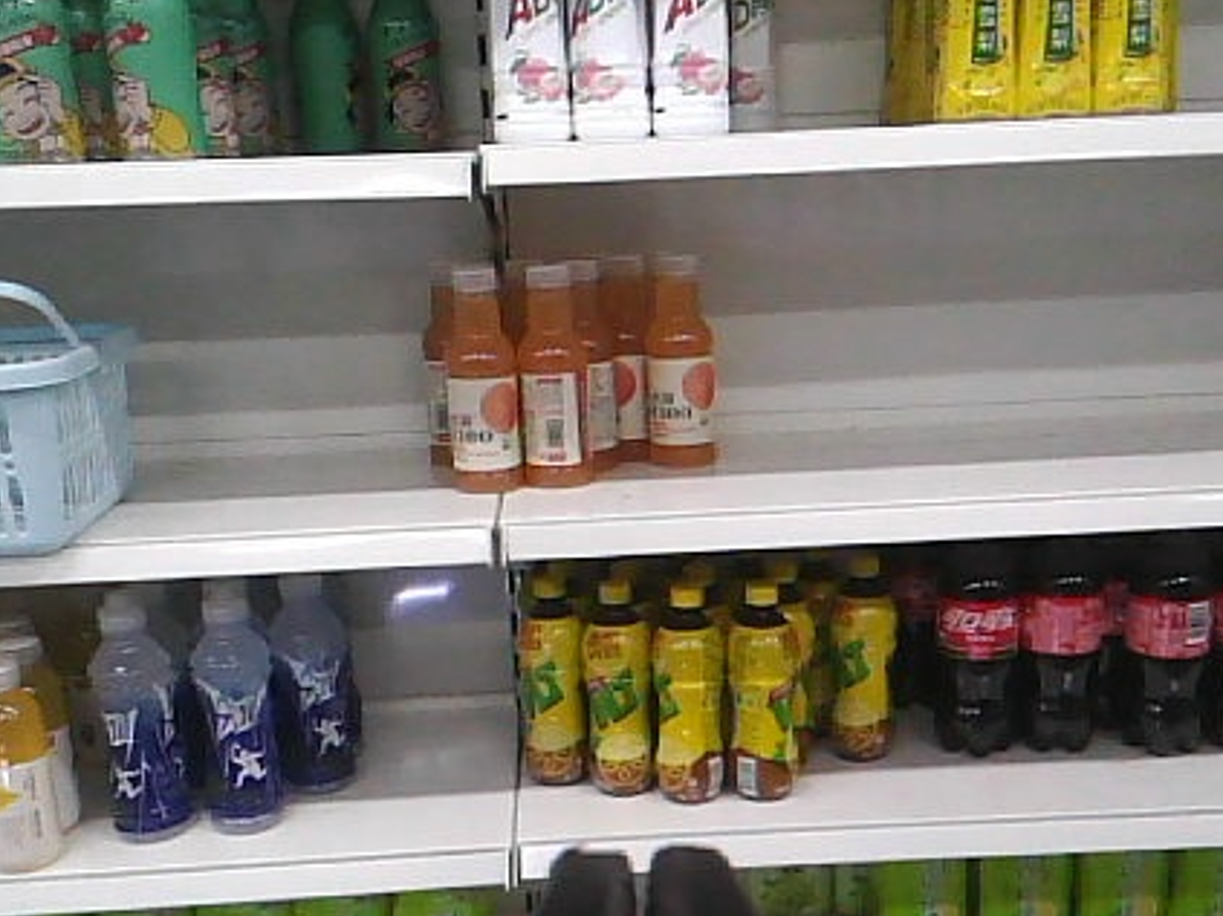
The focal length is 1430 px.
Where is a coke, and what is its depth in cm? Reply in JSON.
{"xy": [978, 605], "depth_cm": 115.4}
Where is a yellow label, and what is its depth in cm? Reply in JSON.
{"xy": [1056, 47], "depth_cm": 101.2}
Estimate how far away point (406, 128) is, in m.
1.349
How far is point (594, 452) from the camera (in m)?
1.093
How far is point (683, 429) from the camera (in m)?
1.117
